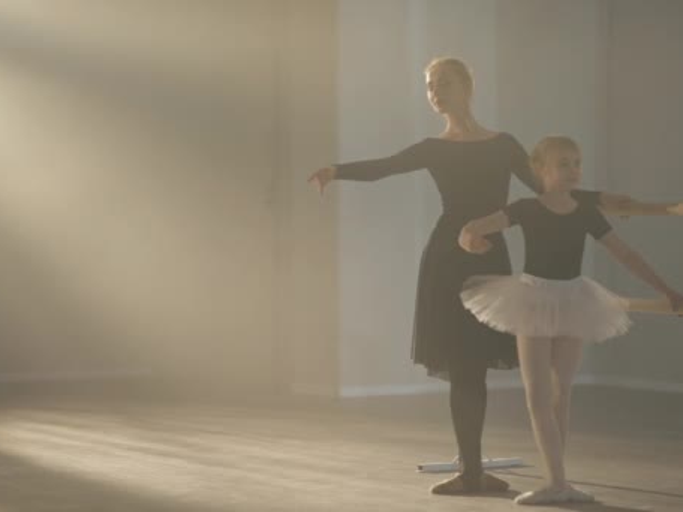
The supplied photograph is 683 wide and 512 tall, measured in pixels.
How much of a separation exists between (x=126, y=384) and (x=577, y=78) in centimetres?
280

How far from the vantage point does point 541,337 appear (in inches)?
269

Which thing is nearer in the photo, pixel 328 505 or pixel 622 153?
pixel 328 505

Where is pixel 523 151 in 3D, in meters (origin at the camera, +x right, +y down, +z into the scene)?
(0.50, -0.28, 7.42)

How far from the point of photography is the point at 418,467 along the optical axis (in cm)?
822

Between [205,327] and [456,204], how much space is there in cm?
760

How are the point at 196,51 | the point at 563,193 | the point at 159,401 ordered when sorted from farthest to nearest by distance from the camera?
the point at 196,51 → the point at 159,401 → the point at 563,193

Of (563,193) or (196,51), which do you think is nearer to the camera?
(563,193)

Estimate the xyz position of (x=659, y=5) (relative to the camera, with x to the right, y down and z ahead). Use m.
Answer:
(1.55, -1.23, 13.32)

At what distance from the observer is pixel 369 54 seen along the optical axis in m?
12.9

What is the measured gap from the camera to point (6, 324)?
47.6 feet

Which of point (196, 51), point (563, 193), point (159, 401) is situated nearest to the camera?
point (563, 193)

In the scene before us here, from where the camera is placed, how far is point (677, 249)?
13209mm

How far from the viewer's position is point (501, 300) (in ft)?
22.5

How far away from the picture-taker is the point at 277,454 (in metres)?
8.86

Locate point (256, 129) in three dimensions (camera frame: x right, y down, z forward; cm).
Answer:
(-43, -65, 1398)

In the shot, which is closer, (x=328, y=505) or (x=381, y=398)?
(x=328, y=505)

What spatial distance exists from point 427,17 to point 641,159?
4.37 ft

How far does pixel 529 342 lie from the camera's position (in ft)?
22.5

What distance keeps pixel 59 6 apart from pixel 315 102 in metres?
2.33

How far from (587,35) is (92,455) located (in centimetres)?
570

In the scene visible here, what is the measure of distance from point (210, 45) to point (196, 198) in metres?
0.85

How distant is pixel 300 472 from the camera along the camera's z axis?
809 centimetres
